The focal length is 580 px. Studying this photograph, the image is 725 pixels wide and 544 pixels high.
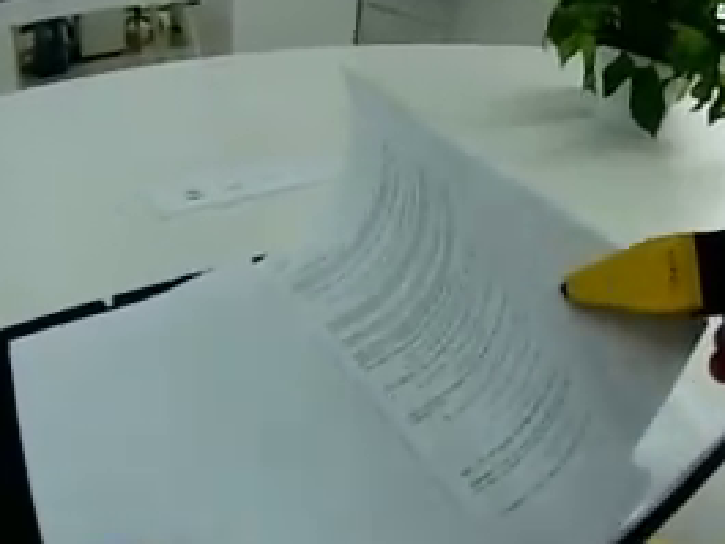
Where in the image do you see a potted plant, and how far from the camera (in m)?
(647,17), 0.724 m

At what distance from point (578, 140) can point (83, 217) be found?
63.9 centimetres

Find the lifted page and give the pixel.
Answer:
[444,293]

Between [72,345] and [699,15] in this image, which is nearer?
[72,345]

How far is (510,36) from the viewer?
282.5cm

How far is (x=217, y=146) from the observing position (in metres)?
0.636

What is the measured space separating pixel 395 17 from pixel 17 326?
354.6 cm

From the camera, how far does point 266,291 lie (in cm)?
38.6

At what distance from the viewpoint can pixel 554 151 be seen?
71.0cm

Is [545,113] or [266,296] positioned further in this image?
[545,113]

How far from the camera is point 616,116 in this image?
2.662 ft

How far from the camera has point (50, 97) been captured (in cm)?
81.5

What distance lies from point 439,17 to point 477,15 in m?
0.298

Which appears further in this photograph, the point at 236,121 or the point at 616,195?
the point at 236,121

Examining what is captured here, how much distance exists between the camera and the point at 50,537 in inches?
8.77

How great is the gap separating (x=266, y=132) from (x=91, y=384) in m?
0.441

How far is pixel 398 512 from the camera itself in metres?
0.248

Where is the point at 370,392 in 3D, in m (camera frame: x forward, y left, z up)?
(0.313, -0.004, -0.066)

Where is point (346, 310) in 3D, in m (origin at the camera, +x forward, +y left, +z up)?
(0.365, 0.010, -0.024)
